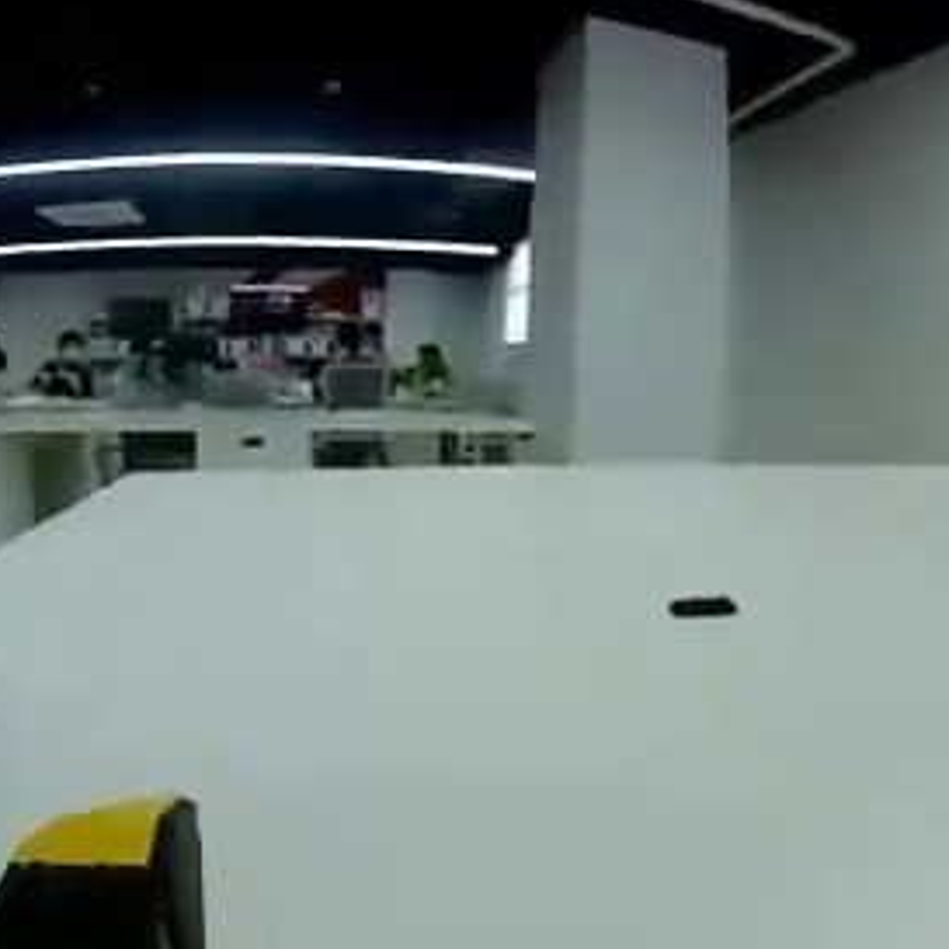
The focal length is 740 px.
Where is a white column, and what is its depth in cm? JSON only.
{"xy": [630, 112], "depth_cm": 292.4}
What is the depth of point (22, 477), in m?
2.179
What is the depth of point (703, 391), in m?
3.181
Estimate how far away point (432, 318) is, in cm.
524.8
